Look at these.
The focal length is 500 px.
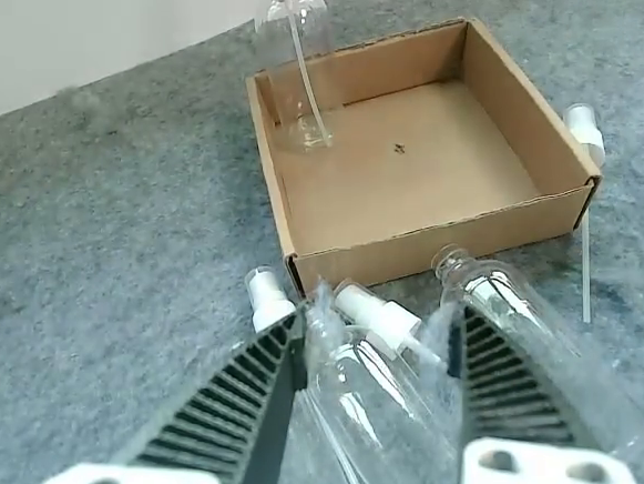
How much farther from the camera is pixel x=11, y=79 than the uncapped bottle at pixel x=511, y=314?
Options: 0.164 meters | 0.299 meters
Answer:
0.164 meters
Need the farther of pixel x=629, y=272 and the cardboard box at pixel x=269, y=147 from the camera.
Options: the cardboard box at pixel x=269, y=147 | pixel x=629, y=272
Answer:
the cardboard box at pixel x=269, y=147
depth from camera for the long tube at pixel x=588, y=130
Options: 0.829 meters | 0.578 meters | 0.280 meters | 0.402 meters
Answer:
0.280 meters
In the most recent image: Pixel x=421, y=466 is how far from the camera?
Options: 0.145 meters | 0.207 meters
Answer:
0.207 meters
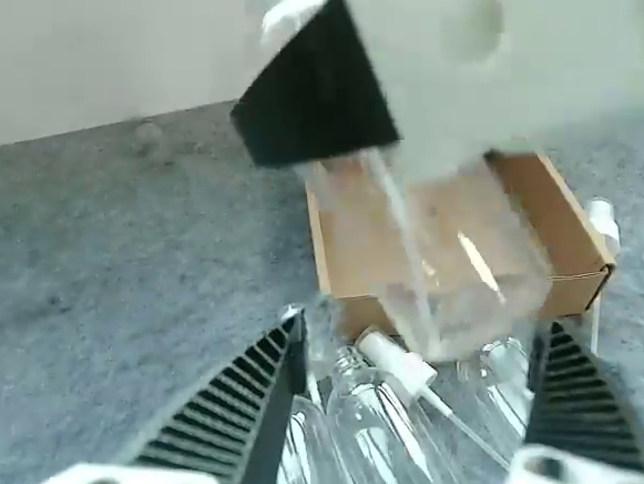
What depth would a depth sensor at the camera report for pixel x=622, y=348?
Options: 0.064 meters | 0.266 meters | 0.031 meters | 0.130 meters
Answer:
0.266 meters
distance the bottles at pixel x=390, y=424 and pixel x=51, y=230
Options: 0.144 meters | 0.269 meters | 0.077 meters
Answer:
0.269 meters
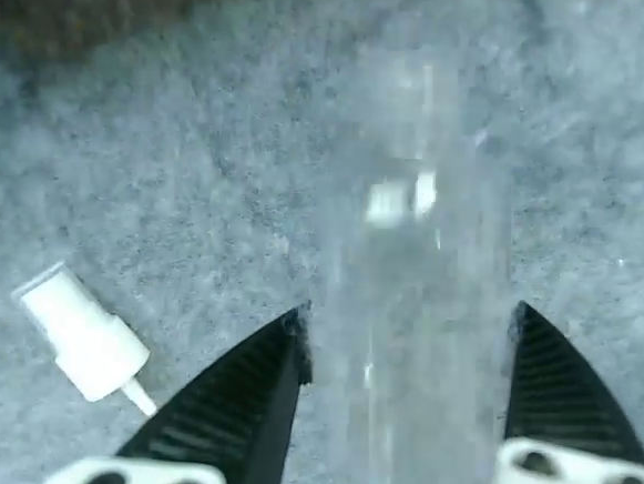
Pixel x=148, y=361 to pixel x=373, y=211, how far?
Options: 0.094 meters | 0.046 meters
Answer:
0.094 meters
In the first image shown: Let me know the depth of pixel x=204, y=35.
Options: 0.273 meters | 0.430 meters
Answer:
0.430 meters
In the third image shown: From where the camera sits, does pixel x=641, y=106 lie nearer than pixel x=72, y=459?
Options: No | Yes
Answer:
Yes
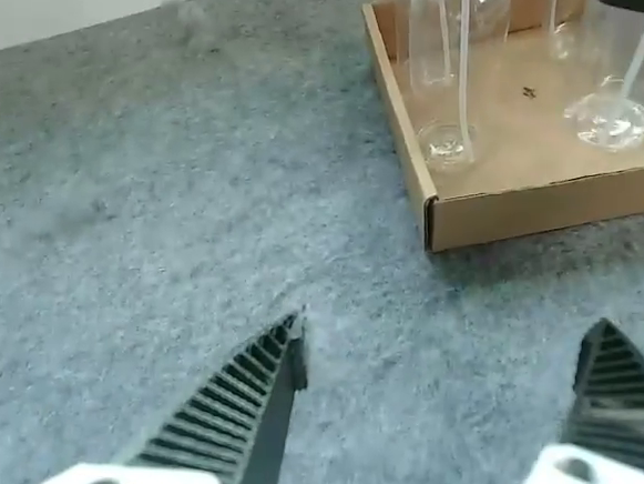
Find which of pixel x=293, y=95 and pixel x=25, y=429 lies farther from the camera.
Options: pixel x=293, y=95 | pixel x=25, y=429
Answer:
pixel x=293, y=95
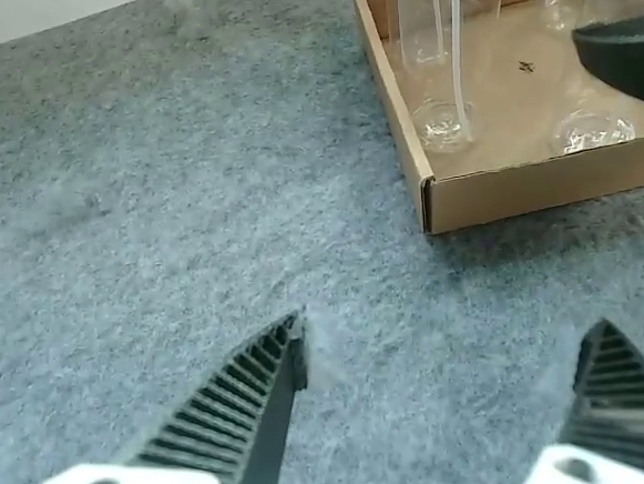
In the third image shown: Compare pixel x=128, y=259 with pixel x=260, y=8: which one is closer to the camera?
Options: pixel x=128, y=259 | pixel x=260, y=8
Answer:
pixel x=260, y=8
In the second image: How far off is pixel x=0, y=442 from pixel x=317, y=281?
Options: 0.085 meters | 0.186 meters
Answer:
0.186 meters
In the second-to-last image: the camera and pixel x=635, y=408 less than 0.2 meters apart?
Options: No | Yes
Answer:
Yes
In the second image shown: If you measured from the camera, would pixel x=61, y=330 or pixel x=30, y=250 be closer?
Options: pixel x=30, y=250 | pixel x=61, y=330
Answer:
pixel x=61, y=330
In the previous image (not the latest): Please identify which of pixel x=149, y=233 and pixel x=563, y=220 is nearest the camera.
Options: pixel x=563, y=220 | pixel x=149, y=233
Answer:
pixel x=563, y=220
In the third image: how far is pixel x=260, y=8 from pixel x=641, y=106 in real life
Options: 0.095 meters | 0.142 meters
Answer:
0.095 meters
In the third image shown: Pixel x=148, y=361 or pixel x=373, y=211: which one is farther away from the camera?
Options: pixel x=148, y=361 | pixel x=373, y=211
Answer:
pixel x=148, y=361
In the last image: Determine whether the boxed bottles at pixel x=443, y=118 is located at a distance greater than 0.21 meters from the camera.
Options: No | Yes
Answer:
Yes
